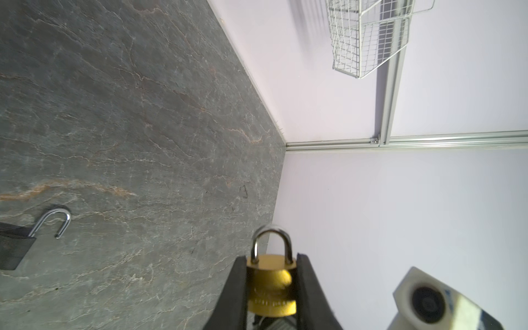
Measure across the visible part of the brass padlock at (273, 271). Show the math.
Physical size ≈ 2.1 cm
Edges: (247, 271), (295, 271)
Size in the image = 295 − 247 = 48 px
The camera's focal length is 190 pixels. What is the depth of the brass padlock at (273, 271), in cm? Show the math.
Distance = focal length × physical size ÷ size in the image = 190 × 2.1 ÷ 48 = 8.3 cm
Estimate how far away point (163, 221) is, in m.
0.320
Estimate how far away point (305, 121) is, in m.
0.738
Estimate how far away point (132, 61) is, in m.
0.277
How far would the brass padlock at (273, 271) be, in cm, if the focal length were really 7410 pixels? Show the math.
Distance = focal length × physical size ÷ size in the image = 7410 × 2.1 ÷ 48 = 324.2 cm
